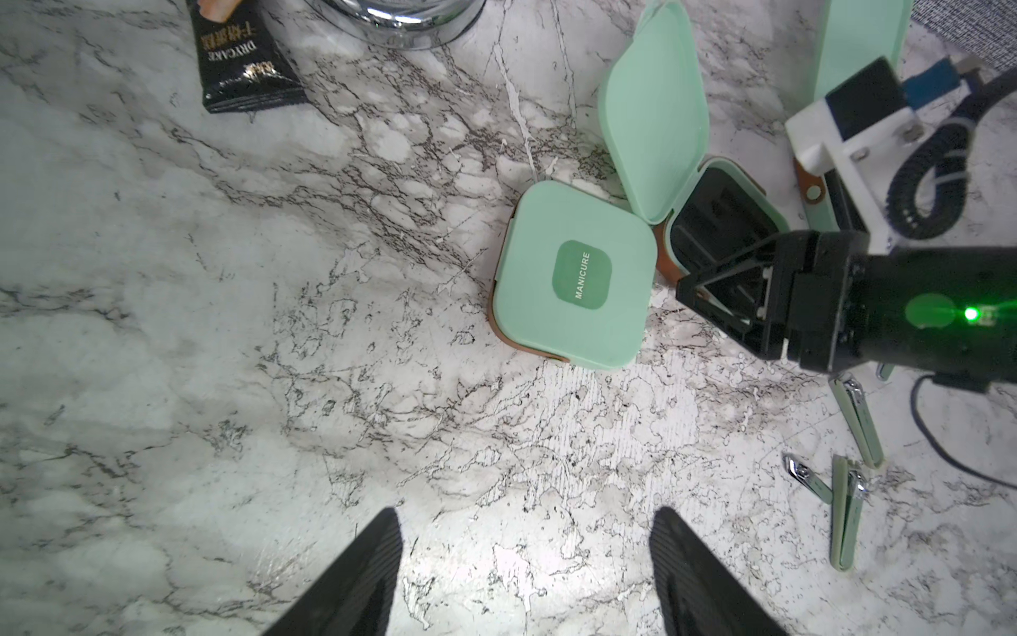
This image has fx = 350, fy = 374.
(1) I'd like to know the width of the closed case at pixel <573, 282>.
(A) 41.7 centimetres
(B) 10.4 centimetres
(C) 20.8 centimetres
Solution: B
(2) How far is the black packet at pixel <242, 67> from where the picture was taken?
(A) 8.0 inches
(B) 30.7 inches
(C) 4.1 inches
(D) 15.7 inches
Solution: A
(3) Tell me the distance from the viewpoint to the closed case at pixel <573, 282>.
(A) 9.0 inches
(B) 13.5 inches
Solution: A
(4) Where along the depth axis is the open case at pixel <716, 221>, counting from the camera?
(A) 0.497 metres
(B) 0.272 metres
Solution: B
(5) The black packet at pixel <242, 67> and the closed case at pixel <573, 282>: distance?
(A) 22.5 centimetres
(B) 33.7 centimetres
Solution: A
